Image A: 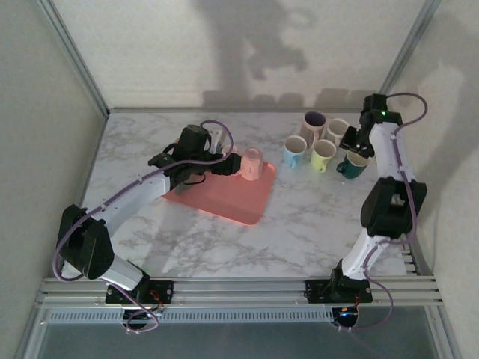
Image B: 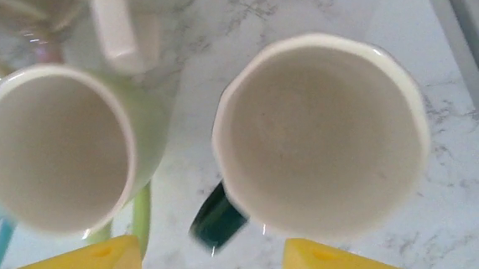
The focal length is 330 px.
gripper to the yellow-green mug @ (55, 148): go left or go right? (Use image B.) left
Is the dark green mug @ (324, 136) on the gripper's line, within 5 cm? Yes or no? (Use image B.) no
